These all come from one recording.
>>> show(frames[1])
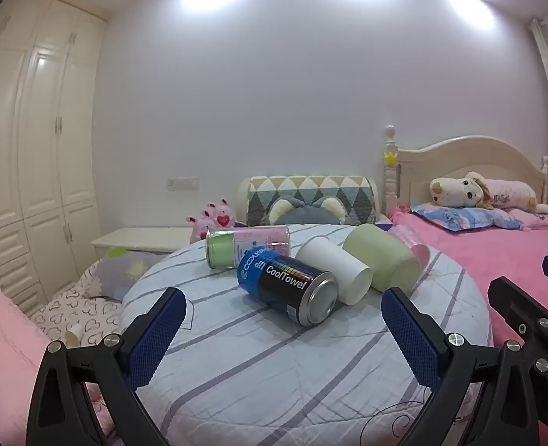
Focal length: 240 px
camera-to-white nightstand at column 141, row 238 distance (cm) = 133.9
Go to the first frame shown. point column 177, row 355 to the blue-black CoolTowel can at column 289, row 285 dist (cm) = 13.3
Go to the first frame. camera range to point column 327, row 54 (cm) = 112.2
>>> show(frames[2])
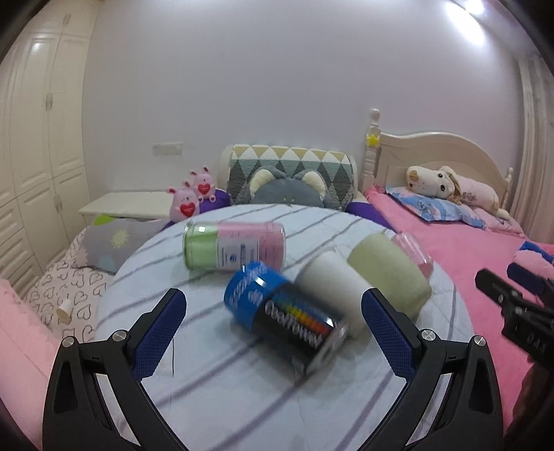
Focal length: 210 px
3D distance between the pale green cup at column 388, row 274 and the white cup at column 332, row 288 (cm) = 6.8
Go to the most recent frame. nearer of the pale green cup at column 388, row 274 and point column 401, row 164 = pale green cup at column 388, row 274
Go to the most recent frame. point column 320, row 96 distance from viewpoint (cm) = 102.3
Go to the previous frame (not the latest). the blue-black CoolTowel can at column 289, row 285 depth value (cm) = 23.1
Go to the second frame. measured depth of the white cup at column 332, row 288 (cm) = 19.7
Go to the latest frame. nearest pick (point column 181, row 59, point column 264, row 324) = point column 264, row 324
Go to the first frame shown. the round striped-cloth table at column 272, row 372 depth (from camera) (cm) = 17.3
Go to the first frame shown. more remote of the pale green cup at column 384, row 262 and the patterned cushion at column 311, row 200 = patterned cushion
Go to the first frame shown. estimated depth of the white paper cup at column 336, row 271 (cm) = 26.3
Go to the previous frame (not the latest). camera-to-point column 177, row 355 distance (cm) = 18.9
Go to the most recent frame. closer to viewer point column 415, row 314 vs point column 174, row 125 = point column 415, row 314
